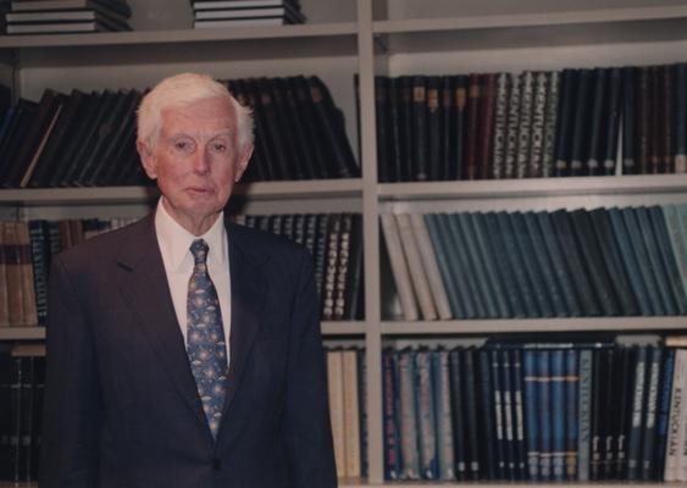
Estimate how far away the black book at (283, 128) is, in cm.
268.2
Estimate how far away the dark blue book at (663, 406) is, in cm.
257.4
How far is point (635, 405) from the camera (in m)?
2.580
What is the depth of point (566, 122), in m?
2.613
